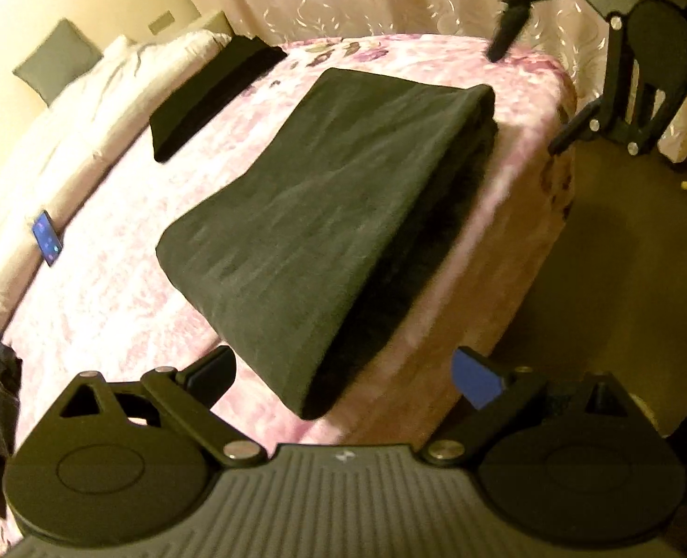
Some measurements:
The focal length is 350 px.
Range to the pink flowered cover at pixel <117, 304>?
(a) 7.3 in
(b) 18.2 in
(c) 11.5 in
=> (b)
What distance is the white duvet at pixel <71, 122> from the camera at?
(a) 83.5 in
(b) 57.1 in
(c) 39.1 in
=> (c)
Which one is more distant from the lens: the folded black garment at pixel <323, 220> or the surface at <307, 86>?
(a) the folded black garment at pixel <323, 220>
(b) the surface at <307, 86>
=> (b)
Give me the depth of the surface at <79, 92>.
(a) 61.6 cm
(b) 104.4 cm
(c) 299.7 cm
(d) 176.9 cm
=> (b)
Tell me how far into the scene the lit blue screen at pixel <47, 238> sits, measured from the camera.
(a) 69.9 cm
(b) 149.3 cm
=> (a)
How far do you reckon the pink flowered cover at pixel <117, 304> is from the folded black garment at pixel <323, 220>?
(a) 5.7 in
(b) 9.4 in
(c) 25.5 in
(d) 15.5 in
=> (d)
